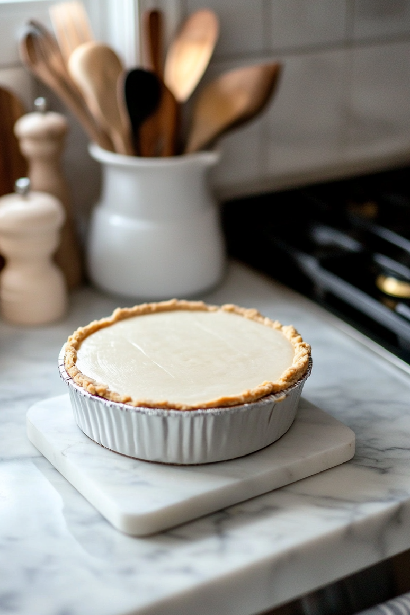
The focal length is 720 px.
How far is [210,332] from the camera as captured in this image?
72cm

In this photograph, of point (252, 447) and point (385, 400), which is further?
point (385, 400)

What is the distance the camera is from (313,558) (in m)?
0.55

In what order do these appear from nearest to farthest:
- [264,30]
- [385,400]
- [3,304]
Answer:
[385,400] < [3,304] < [264,30]

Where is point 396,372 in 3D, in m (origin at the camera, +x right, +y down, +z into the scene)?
(0.21, 0.07, 0.80)

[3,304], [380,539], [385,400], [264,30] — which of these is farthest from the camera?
[264,30]

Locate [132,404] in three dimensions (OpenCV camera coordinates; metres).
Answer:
(-0.06, 0.08, 0.58)

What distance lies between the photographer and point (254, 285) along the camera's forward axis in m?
1.03

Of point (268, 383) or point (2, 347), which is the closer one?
point (268, 383)

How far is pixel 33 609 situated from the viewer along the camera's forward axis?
49cm

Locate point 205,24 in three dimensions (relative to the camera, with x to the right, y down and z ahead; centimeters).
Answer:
(0, -39, 99)

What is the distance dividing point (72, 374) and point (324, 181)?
74cm

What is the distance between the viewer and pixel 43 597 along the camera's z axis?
1.63 ft

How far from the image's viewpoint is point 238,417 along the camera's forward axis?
1.92ft

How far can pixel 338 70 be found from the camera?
1191 mm

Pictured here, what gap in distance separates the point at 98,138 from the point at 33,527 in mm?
546

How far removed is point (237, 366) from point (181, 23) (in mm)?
587

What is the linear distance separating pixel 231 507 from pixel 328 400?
201 mm

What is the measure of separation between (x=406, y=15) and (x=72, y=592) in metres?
1.08

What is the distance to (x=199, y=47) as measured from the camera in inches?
39.2

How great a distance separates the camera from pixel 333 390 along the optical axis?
2.52 ft

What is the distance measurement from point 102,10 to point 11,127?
0.73ft

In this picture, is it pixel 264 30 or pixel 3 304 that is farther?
pixel 264 30
